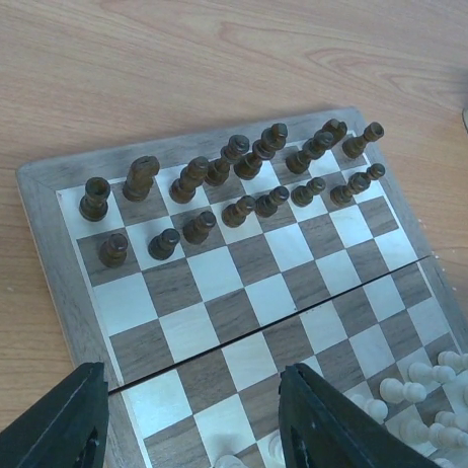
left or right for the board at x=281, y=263 right
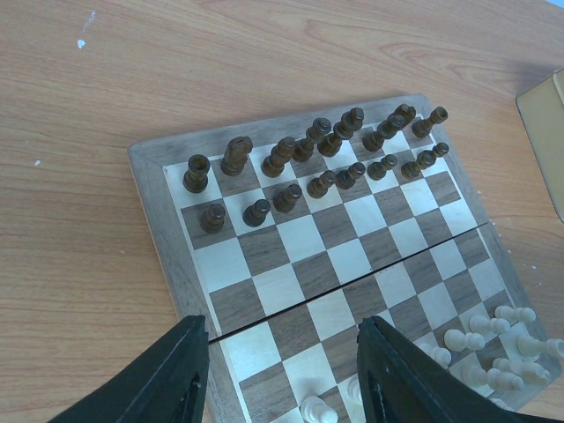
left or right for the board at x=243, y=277 left
